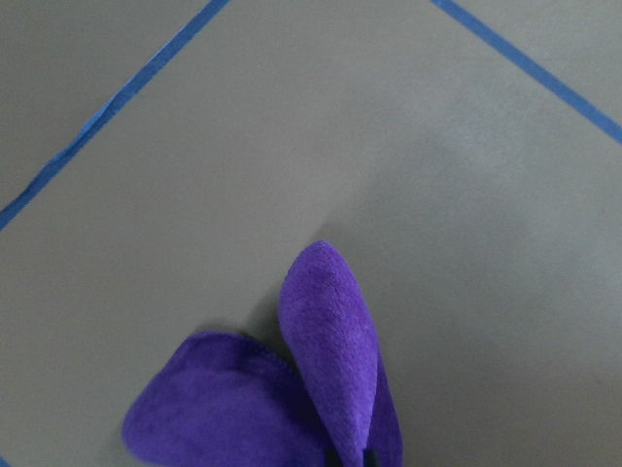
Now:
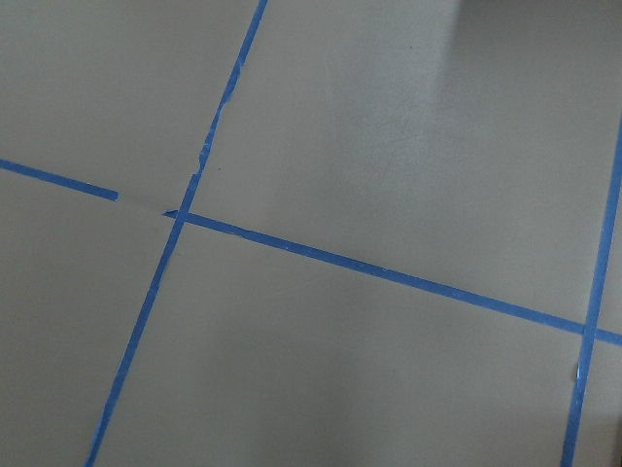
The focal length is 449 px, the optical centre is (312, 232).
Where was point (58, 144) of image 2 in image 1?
out of view
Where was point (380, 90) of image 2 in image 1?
out of view
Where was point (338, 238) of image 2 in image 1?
[508, 23]
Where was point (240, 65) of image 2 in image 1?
out of view
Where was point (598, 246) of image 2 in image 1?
out of view
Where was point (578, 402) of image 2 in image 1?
out of view
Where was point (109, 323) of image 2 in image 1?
[165, 0]
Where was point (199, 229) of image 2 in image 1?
out of view
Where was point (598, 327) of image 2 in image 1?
out of view
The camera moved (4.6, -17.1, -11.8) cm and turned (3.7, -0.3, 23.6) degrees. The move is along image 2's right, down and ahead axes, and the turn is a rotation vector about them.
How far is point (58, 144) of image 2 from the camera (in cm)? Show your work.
Same point in image 1: out of view, so can't triangulate
Estimated depth ≈ 47.4 cm
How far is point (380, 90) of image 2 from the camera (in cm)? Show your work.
Same point in image 1: out of view, so can't triangulate
Estimated depth ≈ 46.5 cm
